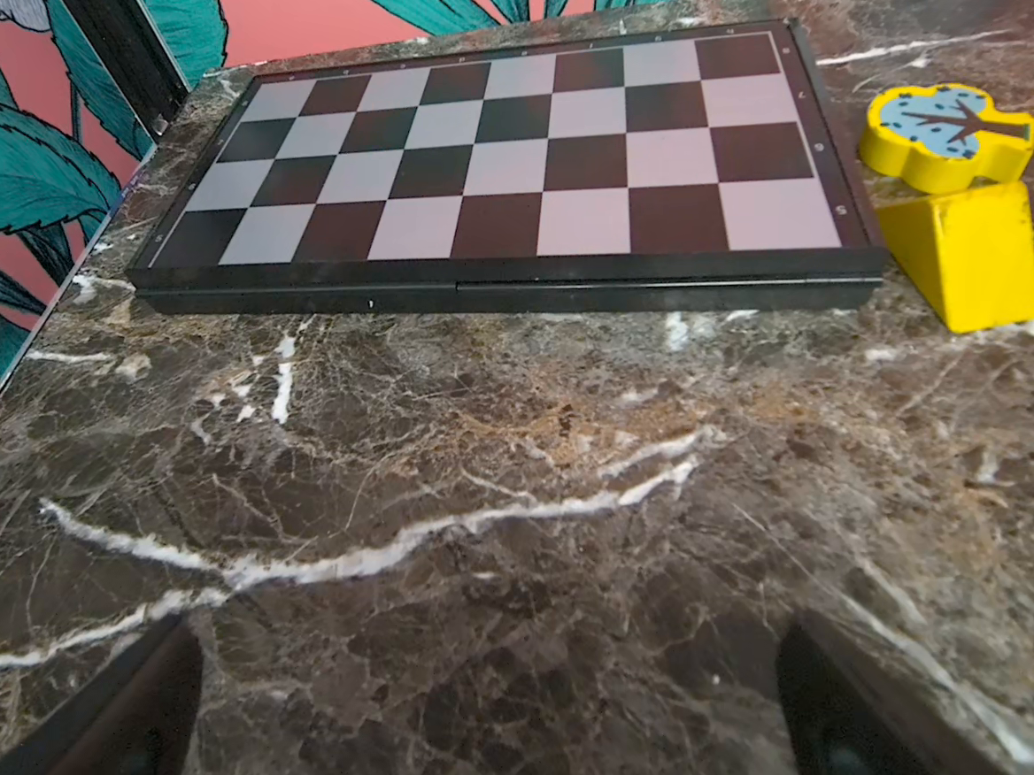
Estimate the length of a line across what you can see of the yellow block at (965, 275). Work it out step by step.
Physical size: about 4.1 cm
Endpoints: (950, 194), (976, 329)
Size in pixels = sqrt((976 - 950)^2 + (329 - 194)^2) = 137 px
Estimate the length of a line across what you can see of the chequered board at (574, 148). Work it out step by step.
Physical size: about 25.7 cm
Endpoints: (210, 164), (806, 138)
Size in pixels = sqrt((806 - 210)^2 + (164 - 138)^2) = 597 px
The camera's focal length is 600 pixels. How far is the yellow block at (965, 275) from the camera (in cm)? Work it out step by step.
Distance from the camera = focal length * physical size / size in pixels = 600 * 4.1 / 137 = 18.0 cm
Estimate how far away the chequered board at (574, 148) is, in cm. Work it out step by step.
Distance from the camera = focal length * physical size / size in pixels = 600 * 25.7 / 597 = 25.8 cm
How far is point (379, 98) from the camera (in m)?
0.29
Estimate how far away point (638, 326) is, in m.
0.22
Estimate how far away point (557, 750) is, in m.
0.14
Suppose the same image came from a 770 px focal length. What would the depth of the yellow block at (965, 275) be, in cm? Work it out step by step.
Distance from the camera = focal length * physical size / size in pixels = 770 * 4.1 / 137 = 23.0 cm
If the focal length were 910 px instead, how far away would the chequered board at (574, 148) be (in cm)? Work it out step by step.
Distance from the camera = focal length * physical size / size in pixels = 910 * 25.7 / 597 = 39.2 cm
